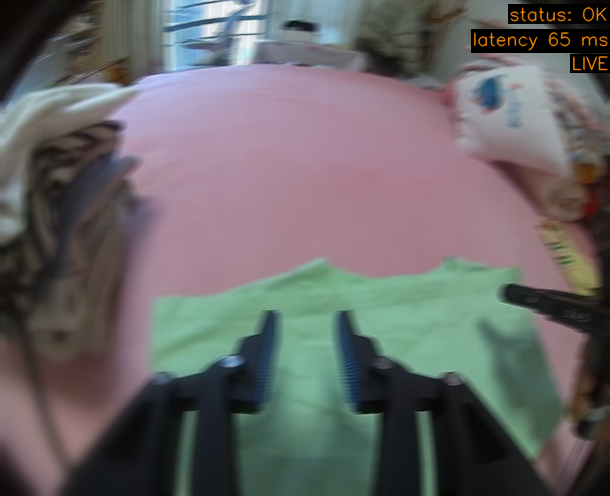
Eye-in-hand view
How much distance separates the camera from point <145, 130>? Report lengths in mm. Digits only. 349
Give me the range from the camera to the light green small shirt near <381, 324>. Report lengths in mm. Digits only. 194
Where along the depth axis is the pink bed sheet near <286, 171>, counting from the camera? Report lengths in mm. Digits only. 300
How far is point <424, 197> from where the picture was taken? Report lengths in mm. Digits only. 320
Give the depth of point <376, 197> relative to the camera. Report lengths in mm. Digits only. 297
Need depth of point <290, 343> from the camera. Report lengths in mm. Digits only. 174
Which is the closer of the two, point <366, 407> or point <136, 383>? point <366, 407>
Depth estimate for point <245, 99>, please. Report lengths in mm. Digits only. 460
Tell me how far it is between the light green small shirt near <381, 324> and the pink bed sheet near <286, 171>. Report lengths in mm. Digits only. 223
